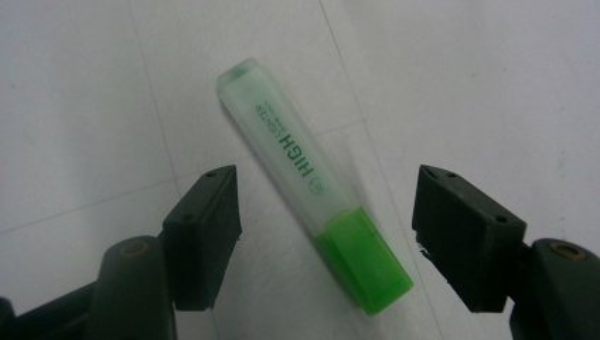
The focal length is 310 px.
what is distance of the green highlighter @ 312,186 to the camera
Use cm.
12.8
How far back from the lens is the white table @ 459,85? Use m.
0.150
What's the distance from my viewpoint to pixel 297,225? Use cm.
14.1
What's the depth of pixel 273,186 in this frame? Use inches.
5.6
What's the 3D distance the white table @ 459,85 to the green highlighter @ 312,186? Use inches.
3.6
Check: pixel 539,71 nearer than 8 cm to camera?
no
